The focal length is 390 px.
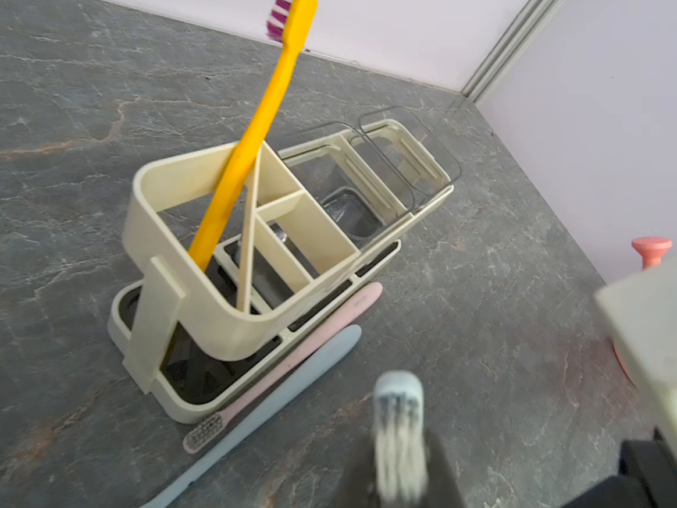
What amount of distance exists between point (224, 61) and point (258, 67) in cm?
3.9

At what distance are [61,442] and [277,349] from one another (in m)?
0.108

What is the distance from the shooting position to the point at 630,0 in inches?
22.03

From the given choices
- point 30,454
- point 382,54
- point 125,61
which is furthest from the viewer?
point 382,54

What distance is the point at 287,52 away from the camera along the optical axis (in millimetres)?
174

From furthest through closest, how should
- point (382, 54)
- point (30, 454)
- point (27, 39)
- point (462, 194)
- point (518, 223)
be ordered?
1. point (382, 54)
2. point (518, 223)
3. point (462, 194)
4. point (27, 39)
5. point (30, 454)

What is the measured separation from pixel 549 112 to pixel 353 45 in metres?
0.380

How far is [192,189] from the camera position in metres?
0.196

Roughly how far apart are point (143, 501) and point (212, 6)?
46.4cm

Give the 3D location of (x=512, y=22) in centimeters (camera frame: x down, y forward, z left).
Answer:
(-40.8, 68.6, -33.0)

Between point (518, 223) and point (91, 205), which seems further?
point (518, 223)

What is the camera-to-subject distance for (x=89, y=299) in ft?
0.799

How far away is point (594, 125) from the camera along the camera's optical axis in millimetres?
621

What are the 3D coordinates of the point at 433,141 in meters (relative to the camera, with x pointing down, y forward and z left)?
(-0.156, 0.557, -0.142)

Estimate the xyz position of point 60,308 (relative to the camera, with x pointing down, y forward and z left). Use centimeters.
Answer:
(2.7, 23.5, 14.8)

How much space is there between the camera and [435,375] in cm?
32.5

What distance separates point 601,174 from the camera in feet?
2.044

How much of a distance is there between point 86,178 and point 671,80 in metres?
0.751

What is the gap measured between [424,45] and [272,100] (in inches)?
22.02

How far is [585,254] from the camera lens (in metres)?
0.650

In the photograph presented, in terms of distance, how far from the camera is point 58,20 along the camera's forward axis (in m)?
0.350

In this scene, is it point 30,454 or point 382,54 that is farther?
point 382,54
